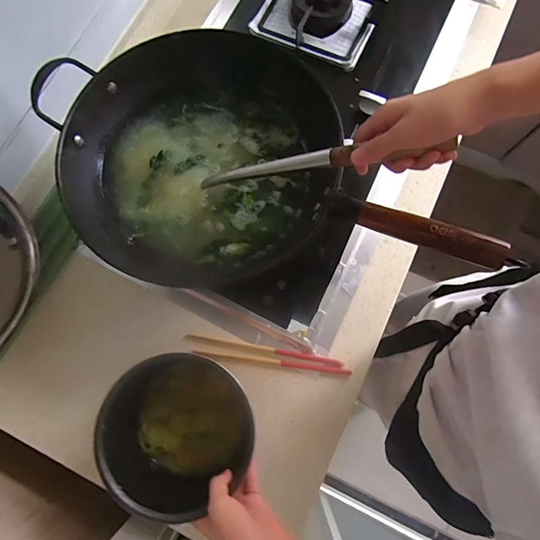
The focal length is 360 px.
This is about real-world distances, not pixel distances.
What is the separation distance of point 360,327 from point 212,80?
429mm

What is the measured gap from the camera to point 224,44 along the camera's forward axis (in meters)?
0.49

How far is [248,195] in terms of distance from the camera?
502 millimetres

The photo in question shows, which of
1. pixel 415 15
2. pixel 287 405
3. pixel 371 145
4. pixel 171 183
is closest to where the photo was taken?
pixel 371 145

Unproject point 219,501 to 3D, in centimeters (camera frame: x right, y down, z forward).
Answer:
(-5.3, 24.2, 38.3)

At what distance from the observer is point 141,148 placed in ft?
1.68

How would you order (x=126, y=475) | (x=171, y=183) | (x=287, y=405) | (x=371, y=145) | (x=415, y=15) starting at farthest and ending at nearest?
1. (x=415, y=15)
2. (x=287, y=405)
3. (x=171, y=183)
4. (x=126, y=475)
5. (x=371, y=145)

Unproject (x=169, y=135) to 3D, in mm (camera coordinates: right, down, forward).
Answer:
(-146, -194, 523)

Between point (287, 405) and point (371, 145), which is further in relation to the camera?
point (287, 405)

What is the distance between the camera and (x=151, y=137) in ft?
1.70

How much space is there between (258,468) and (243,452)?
0.05 m

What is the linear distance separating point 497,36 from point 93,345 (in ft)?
3.18

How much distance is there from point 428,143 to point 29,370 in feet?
2.04

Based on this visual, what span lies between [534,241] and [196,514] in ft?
4.75

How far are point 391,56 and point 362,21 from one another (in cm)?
8.8

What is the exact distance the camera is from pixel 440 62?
0.82 meters

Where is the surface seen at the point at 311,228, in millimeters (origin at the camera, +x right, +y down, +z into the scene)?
(55, -55, 485)

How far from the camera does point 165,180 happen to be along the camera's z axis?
49.5cm

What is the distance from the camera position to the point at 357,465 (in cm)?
121.6

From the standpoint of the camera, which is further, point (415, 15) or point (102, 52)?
point (415, 15)

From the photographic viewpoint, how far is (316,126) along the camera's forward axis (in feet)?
1.68

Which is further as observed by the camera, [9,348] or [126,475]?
[9,348]

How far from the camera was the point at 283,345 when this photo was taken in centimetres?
56.7
